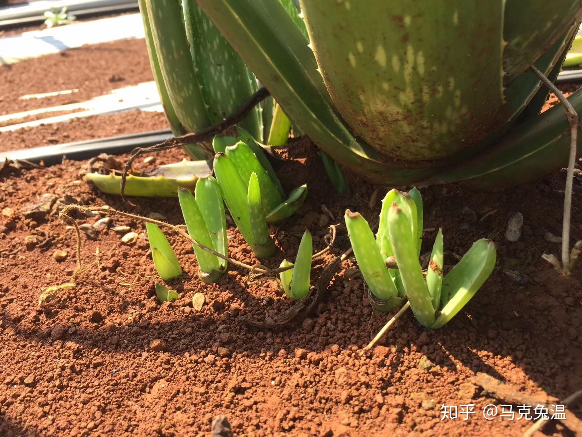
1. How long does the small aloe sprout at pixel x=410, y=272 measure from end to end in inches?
3.1 in
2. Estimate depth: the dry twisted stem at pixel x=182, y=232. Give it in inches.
19.4 in
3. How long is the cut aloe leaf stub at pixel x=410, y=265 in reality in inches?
2.5 in
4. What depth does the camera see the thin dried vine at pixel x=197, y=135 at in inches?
22.6 in
